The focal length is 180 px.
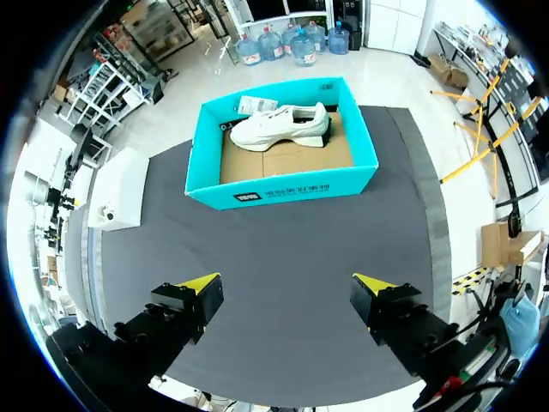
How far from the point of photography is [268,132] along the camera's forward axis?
439mm

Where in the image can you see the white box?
(121, 190)

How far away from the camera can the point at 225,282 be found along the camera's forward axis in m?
0.448

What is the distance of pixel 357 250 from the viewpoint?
0.419 meters

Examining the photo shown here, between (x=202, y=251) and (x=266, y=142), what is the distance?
1.202 feet

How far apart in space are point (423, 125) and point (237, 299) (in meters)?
1.971

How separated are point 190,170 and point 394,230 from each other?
0.525 metres

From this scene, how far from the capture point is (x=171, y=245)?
1.641 feet

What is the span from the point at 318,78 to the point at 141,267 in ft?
2.860

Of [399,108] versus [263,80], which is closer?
[399,108]

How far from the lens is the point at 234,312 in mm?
426

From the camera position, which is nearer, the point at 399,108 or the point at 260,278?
the point at 260,278

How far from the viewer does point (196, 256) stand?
478 millimetres

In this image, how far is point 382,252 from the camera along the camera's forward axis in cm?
40.7

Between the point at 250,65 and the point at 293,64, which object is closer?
the point at 293,64

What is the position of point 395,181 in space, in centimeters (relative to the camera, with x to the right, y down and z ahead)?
(30.3, -8.4, 43.9)

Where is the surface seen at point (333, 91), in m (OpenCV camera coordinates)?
(0.128, -0.336, 0.412)

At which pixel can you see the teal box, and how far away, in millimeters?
(343, 182), 361 millimeters

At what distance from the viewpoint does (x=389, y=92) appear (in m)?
1.368
